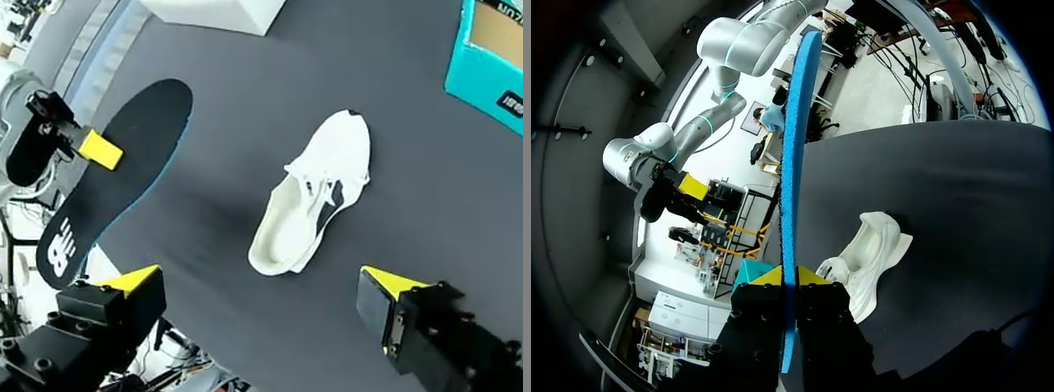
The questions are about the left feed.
Q1. distance from camera to point (80,140) (m)?
A1. around 0.216 metres

Q2. distance from camera to point (466,60) (m)?
A2. around 0.268 metres

Q3. distance from camera to point (336,270) (m)?
A3. around 0.435 metres

Q4. distance from camera to point (294,40) (m)?
A4. around 0.498 metres

